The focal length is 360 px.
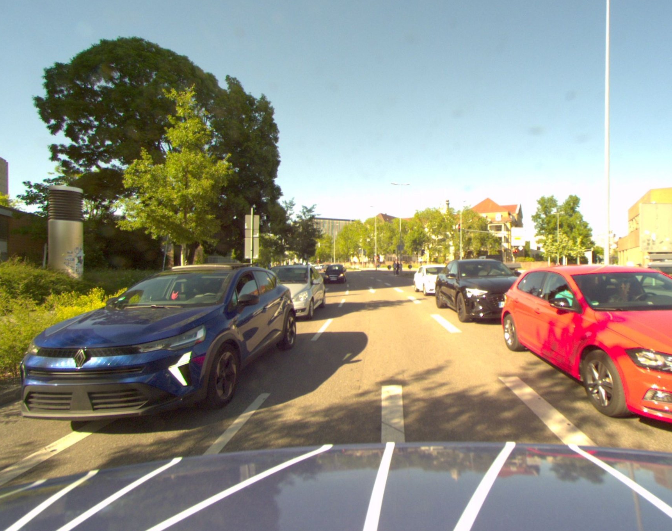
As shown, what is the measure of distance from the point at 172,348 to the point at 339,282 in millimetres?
27462

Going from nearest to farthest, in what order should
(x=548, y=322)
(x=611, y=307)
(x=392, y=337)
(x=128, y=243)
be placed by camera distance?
(x=548, y=322)
(x=611, y=307)
(x=392, y=337)
(x=128, y=243)

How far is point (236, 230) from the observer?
29.8 m

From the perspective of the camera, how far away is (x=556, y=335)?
12.7ft

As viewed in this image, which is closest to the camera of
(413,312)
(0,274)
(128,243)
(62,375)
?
(62,375)

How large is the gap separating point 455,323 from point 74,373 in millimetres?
7948

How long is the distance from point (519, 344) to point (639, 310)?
64.6 inches

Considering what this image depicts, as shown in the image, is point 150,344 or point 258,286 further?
point 258,286

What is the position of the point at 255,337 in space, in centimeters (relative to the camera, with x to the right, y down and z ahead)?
(-106, 100, 518)

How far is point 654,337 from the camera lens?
9.52 ft

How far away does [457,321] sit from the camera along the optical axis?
950 cm

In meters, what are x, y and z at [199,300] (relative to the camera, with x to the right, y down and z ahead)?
(-2.11, 0.57, 6.10)

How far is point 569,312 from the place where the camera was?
4294mm

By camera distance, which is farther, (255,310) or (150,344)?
(255,310)

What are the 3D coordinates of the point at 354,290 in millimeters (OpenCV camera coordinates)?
(1334, 1573, 22484)

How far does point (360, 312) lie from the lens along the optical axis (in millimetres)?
12377

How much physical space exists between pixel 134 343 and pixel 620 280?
563 cm

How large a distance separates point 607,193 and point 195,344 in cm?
1505

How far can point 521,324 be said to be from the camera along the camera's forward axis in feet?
16.1

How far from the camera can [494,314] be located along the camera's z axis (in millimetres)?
7661

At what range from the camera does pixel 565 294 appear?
157 inches

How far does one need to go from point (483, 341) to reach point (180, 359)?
18.7ft

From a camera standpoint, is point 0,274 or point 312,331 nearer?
point 312,331
